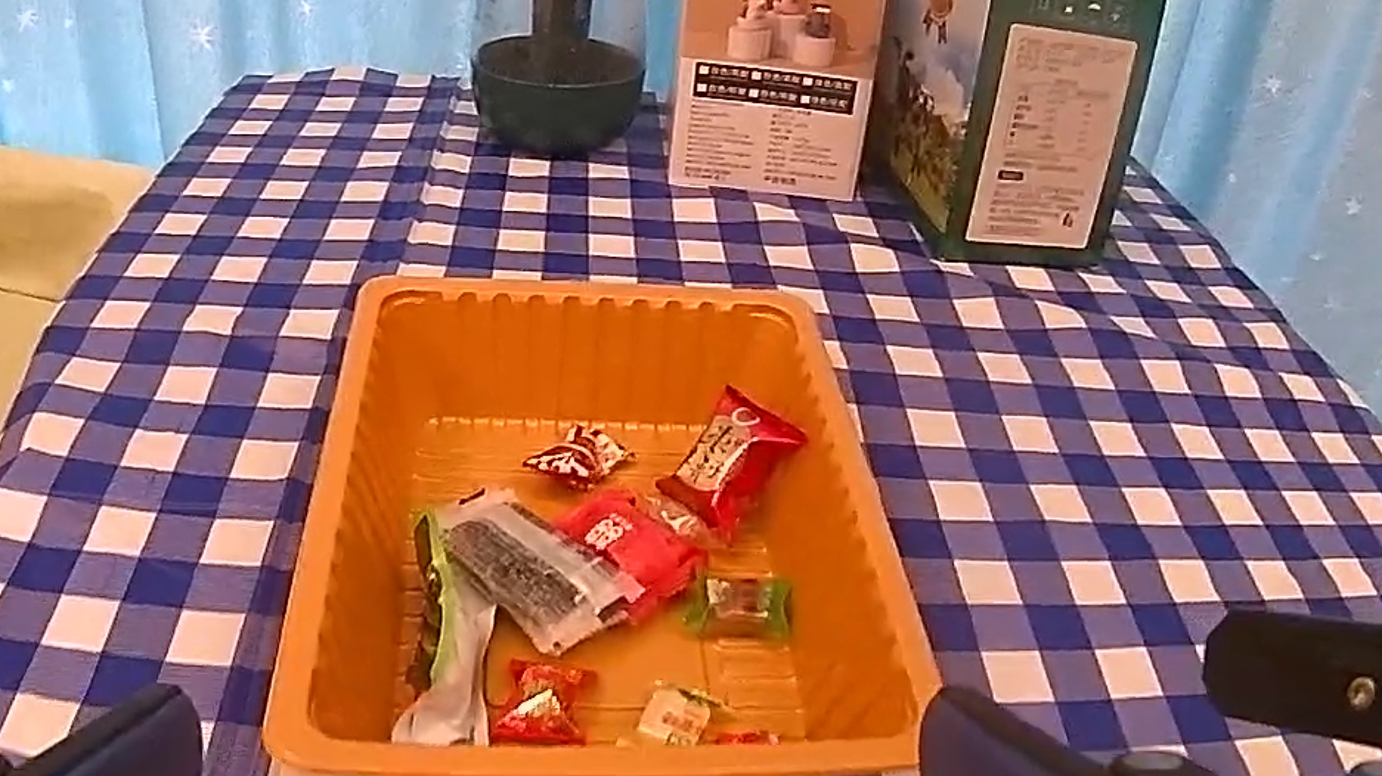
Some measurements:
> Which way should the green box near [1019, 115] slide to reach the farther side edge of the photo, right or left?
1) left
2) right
1) left
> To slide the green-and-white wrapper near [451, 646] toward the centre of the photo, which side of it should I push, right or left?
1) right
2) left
2) left
